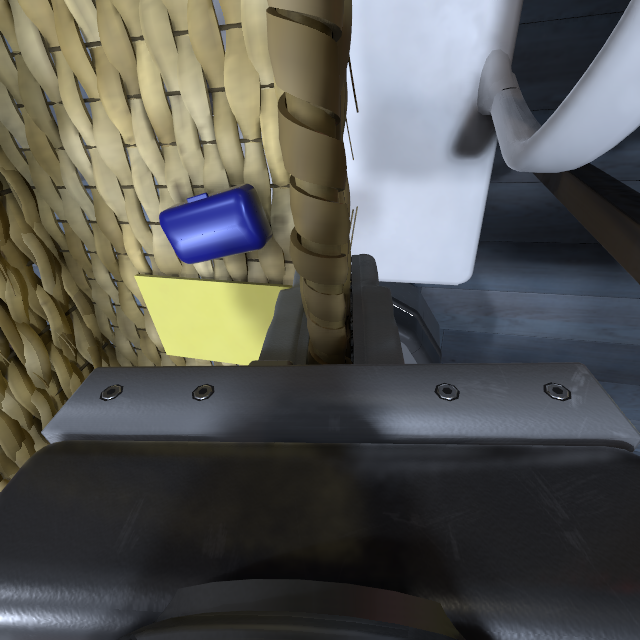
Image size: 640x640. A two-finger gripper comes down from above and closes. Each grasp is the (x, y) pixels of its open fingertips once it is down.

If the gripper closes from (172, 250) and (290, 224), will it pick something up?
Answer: Yes

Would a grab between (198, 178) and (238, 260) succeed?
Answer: Yes

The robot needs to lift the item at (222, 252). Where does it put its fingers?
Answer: [[195, 170], [239, 265]]

